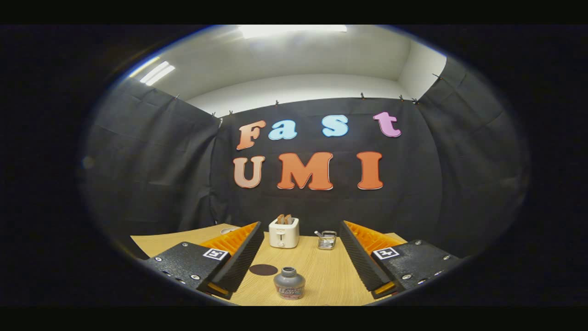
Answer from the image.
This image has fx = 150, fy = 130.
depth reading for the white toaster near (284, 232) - 70.0 centimetres
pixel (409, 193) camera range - 84.6 centimetres
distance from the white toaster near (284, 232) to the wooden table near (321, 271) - 30.6 centimetres
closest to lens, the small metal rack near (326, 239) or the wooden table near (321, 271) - the wooden table
